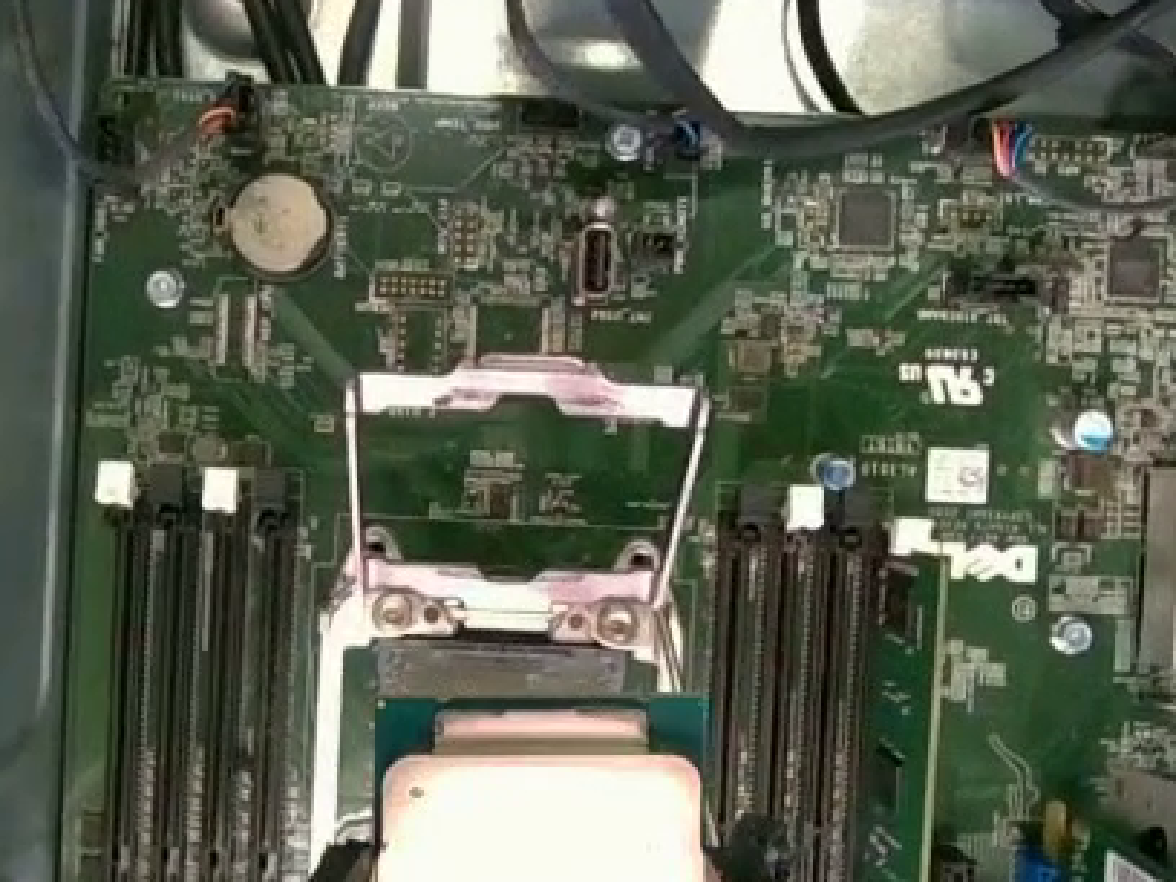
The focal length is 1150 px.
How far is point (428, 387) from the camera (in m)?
0.192
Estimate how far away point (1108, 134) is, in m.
0.243
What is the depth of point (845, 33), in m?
0.255
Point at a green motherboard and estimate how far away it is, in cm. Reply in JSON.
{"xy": [943, 376], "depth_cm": 24.2}
